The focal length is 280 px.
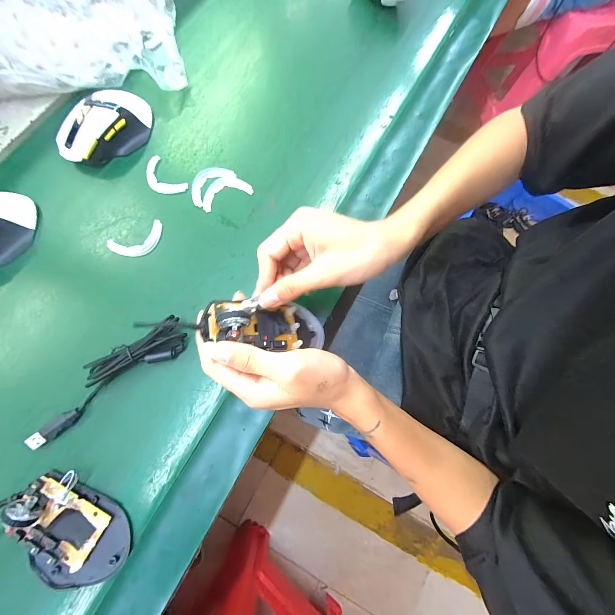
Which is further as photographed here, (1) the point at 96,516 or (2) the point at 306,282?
(1) the point at 96,516

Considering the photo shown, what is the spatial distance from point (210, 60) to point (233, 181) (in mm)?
211

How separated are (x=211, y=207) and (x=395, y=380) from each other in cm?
30.6

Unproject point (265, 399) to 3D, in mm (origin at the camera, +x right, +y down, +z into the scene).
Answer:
(-31, 68, 205)

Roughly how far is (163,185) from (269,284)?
0.722 feet

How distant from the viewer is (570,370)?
0.210m

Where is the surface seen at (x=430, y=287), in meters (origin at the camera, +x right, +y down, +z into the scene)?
(0.148, -0.025, 0.333)

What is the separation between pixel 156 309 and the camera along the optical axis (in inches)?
12.08

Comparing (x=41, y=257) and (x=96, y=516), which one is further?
(x=41, y=257)

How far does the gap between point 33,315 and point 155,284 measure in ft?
0.421

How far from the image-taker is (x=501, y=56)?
1206mm

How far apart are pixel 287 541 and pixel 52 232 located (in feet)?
3.254

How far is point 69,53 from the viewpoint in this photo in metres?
0.353

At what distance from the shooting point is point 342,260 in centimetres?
21.7

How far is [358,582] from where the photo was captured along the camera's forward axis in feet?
2.796

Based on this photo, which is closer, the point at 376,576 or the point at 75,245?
the point at 75,245

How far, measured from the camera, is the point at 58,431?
0.263 metres

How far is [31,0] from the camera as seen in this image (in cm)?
33.5

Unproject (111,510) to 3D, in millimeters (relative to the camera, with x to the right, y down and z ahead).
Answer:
(-181, 188, 254)

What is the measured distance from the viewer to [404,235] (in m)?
0.230

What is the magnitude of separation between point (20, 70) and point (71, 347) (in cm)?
33.6

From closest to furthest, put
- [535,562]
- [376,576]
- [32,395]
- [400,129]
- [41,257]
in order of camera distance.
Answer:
1. [535,562]
2. [32,395]
3. [41,257]
4. [400,129]
5. [376,576]

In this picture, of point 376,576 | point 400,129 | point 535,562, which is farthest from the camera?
point 376,576
